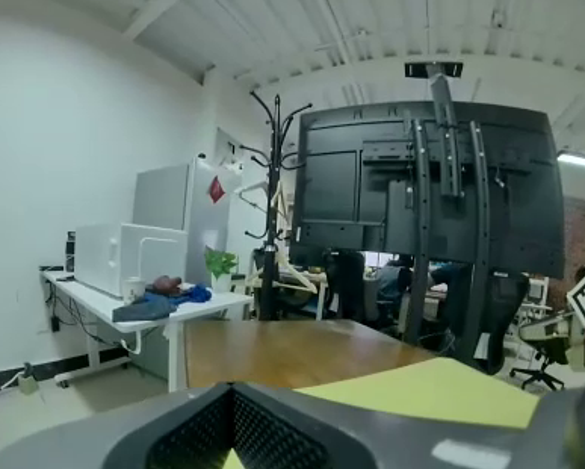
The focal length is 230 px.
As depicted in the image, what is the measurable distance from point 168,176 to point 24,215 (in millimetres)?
942

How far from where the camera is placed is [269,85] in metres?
2.502

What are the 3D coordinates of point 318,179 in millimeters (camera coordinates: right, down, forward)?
(123, -258, 1112)

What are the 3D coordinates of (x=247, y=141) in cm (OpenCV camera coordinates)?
(-47.8, -108.6, 258.5)

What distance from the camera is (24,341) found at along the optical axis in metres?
0.640

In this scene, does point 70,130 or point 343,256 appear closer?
point 70,130

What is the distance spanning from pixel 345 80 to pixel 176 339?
267.2 centimetres

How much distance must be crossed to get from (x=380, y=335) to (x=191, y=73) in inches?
106.13

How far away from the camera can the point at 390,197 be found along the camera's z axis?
966 mm

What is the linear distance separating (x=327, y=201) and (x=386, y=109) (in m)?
0.520

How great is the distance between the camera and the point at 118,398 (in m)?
0.848

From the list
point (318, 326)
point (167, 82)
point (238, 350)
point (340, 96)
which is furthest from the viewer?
point (340, 96)

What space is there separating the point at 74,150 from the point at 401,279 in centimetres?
274.6

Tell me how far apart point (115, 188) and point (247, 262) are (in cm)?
165.4

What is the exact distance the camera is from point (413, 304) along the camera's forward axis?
78.3 centimetres

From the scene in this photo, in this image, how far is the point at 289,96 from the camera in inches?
99.06

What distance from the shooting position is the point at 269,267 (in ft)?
3.448

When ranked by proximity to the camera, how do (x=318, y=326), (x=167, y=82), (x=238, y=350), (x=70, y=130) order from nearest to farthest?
1. (x=238, y=350)
2. (x=318, y=326)
3. (x=70, y=130)
4. (x=167, y=82)

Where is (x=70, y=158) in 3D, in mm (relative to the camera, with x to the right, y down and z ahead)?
(-1345, -573, 1004)

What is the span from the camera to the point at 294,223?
112.7 centimetres

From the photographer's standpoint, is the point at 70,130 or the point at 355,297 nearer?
the point at 70,130

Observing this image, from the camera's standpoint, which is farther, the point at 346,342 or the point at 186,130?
the point at 186,130

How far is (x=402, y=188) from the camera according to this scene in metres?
0.942
